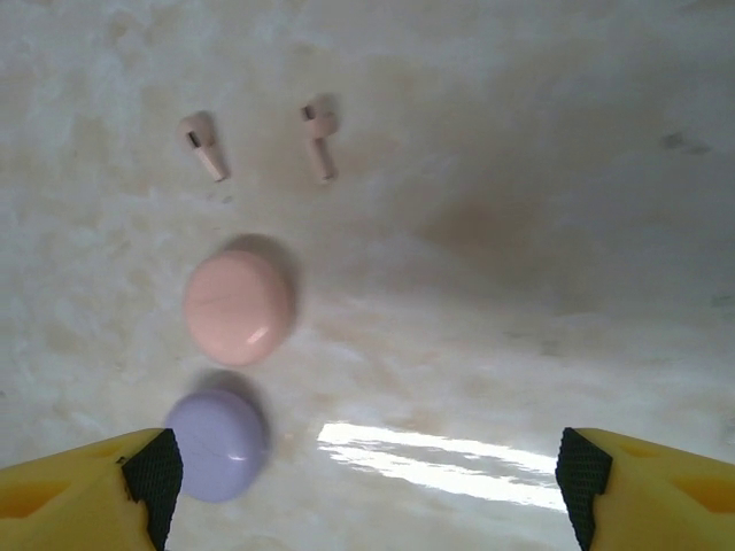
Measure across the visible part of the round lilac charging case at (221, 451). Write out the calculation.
Actual size ≈ 4.7 cm
Edge pixels: (206, 390), (232, 497)
Apparent size = √((232 − 206)² + (497 − 390)²) = 110 px
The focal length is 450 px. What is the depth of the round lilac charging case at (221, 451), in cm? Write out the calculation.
Depth = focal length × actual size ÷ apparent size = 450 × 4.7 ÷ 110 = 19.2 cm
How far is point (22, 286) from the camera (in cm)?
25.4
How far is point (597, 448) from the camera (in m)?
0.078
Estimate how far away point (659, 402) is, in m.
0.153
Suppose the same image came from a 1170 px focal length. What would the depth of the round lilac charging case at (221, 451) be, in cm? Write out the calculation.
Depth = focal length × actual size ÷ apparent size = 1170 × 4.7 ÷ 110 = 50.0 cm
